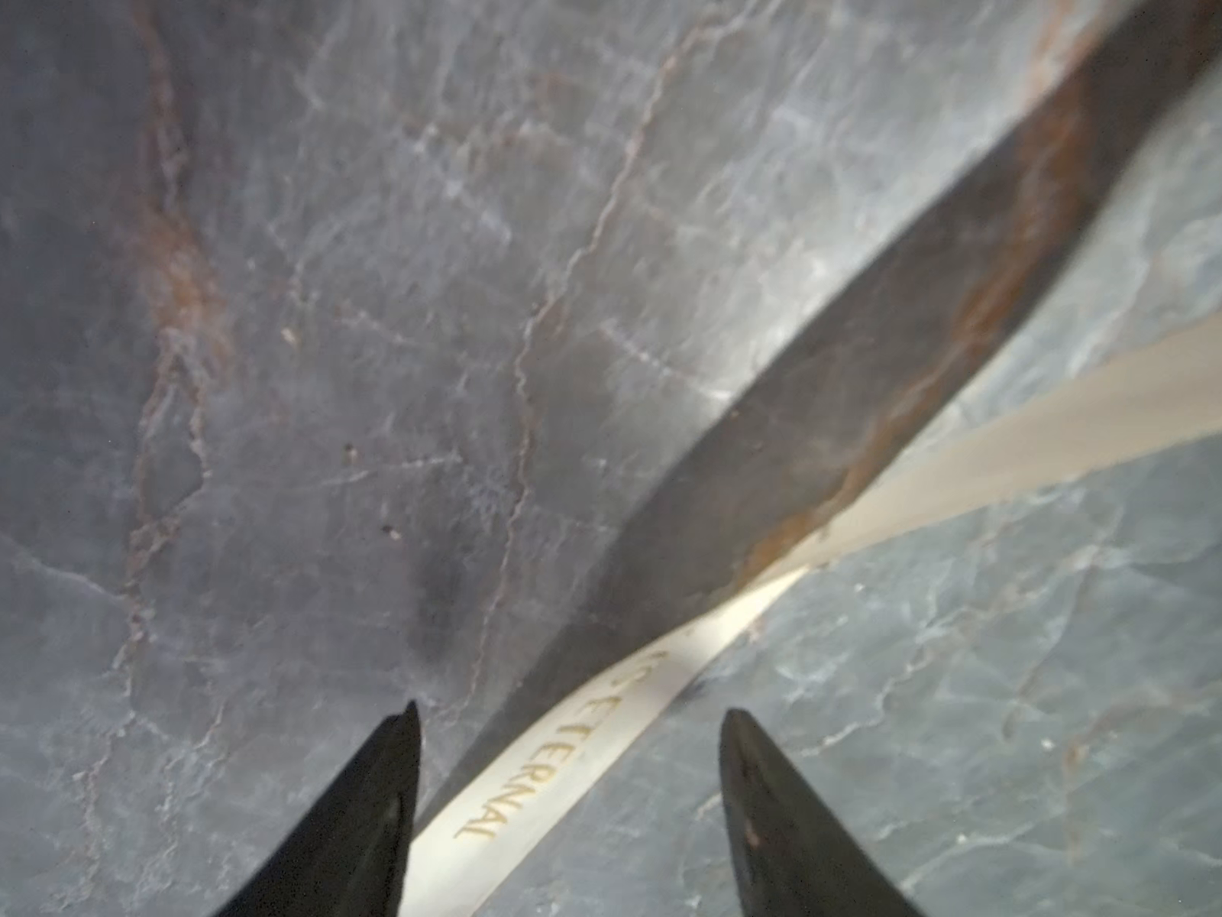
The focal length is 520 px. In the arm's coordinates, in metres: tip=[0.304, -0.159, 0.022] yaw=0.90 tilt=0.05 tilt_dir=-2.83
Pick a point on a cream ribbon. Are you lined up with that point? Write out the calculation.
Cream ribbon: at (1055, 441)
Where the gripper would land: (556, 689)
Gap right in the picture ≈ 0.077 m
Gap up in the picture ≈ 0.055 m
Picture right, in the arm's axes = (cos(yaw), sin(yaw)) = (cos(0.90), sin(0.90)) = (0.622, 0.783)
Picture up, in the arm's axes = (-sin(yaw), cos(yaw)) = (-0.783, 0.622)
Move = gap right * picture right + gap up * picture up = 0.077 * (0.622, 0.783) + 0.055 * (-0.783, 0.622) = (0.005, 0.095) m
Target = tip + move = (0.304, -0.159) + (0.005, 0.095) = (0.309, -0.064) m
Distance to move = sqrt(0.005^2 + 0.095^2) = 0.095 m
Lined up (within 0.02 m)? 0.095 >= 0.02, so no
